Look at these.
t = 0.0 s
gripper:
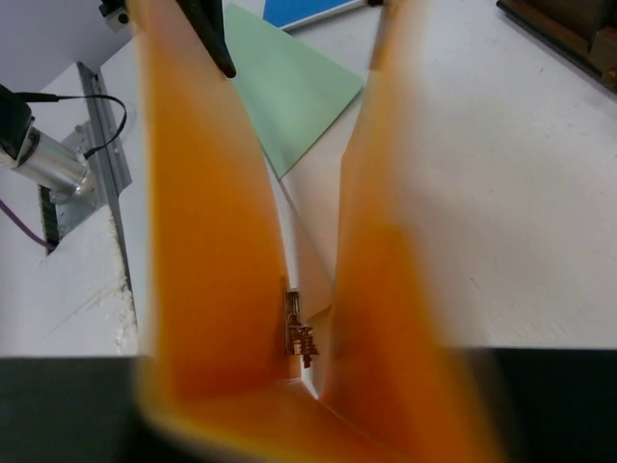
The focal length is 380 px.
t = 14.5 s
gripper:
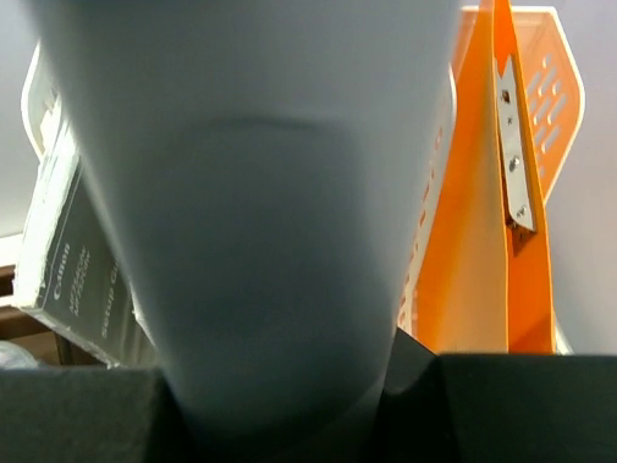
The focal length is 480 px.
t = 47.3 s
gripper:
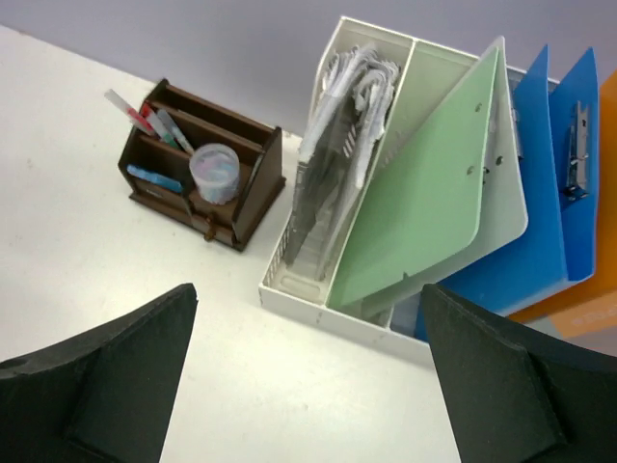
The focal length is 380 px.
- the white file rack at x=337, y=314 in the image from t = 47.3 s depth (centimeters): 45
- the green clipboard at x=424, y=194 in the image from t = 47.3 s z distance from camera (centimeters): 37
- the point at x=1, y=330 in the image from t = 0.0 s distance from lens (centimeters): 51
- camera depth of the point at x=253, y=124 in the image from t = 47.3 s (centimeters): 50
